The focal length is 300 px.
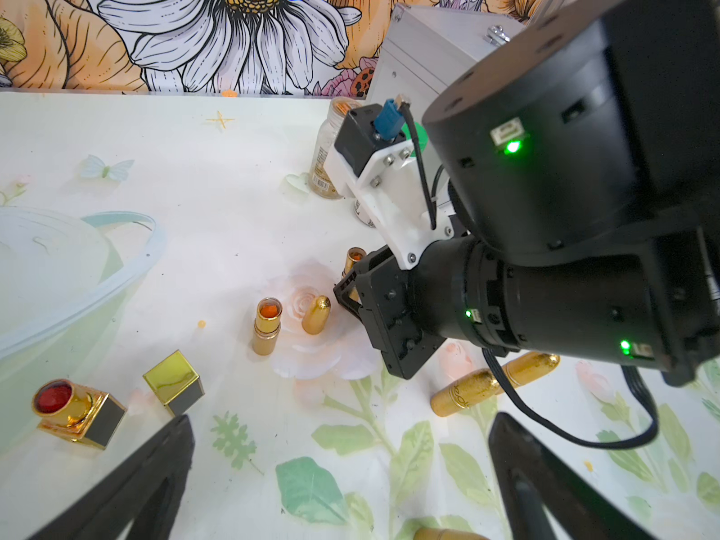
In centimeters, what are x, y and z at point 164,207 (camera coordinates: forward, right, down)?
(28.8, -19.3, -5.8)

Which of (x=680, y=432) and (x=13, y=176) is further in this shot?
(x=680, y=432)

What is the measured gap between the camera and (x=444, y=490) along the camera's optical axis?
0.232 meters

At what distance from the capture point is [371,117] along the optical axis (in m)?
0.181

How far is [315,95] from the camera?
52.5 cm

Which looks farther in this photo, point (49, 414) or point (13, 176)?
point (13, 176)

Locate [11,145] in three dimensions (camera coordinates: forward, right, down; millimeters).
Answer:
(271, -335, -112)

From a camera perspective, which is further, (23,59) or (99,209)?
(23,59)

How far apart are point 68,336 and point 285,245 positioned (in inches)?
6.99

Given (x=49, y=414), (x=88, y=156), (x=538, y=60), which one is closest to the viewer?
(x=538, y=60)

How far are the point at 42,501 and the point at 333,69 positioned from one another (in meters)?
0.568

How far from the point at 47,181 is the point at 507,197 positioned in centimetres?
37.8

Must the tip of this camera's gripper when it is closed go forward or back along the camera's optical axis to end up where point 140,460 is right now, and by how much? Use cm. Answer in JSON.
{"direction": "back", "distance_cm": 2.6}

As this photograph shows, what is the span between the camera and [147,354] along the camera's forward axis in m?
0.217

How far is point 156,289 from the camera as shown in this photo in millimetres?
243

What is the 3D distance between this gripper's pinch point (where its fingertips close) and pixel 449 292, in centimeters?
9.0

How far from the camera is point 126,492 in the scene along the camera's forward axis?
2.51 inches

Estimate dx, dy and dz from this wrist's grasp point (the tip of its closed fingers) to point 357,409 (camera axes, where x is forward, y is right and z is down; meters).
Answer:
(0.147, 0.002, 0.055)

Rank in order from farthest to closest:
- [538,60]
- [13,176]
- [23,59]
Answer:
[23,59]
[13,176]
[538,60]

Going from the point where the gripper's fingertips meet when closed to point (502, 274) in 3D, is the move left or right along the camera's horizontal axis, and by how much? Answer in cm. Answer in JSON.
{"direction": "right", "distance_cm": 6.8}

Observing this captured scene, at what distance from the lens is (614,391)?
1.112 feet

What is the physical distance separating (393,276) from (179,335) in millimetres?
173

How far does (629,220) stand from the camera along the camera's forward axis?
92 millimetres

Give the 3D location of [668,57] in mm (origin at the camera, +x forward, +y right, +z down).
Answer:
(71, 69, -45)

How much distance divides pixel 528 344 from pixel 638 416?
1.001 ft

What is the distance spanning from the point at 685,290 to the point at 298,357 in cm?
22.2

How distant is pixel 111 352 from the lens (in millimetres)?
210
